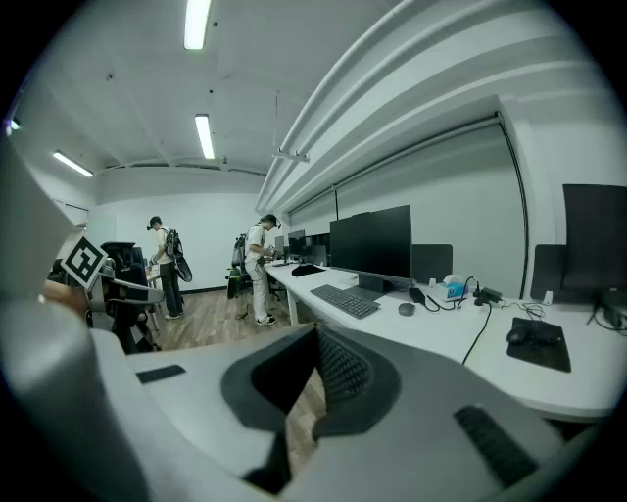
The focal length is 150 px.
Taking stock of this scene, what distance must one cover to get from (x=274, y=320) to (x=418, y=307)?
6.272ft

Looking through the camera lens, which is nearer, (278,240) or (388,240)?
(388,240)

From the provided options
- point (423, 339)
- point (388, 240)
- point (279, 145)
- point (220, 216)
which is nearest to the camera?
point (423, 339)

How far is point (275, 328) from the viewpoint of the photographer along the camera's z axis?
69.50 inches

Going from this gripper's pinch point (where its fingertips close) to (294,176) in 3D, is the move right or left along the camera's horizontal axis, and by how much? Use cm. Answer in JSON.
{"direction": "left", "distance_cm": 33.3}

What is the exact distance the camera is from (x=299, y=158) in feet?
4.900

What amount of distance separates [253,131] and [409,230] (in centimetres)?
342.7

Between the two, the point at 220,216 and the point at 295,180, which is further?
the point at 220,216

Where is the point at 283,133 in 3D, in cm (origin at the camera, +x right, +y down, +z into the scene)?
(-65.8, -242.1, 258.7)

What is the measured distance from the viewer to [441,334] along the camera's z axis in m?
0.340

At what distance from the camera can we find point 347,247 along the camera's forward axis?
0.867 meters

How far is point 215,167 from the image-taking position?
3.409 meters

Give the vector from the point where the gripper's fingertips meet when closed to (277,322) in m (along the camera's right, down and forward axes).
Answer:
(-0.521, 0.960, 1.828)

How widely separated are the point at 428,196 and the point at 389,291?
0.762 m

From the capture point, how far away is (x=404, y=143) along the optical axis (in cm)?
91.5

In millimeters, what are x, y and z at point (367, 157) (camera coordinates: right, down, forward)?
(478, -844, 1178)

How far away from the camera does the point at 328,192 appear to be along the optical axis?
6.594 ft

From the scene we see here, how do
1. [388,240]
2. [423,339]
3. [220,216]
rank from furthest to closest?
[220,216]
[388,240]
[423,339]

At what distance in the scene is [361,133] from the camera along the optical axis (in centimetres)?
109.9

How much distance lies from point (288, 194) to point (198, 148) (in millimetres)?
2594

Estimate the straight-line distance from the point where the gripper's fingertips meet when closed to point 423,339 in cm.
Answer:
46.5

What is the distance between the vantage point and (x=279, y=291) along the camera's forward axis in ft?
10.789

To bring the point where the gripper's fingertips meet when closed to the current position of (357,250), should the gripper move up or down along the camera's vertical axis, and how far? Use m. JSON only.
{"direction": "up", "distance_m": 0.051}

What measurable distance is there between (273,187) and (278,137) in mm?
1317

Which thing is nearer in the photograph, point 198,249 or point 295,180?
point 295,180

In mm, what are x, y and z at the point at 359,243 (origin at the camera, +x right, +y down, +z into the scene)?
(237, -35, 784)

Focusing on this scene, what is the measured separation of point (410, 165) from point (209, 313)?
11.210 feet
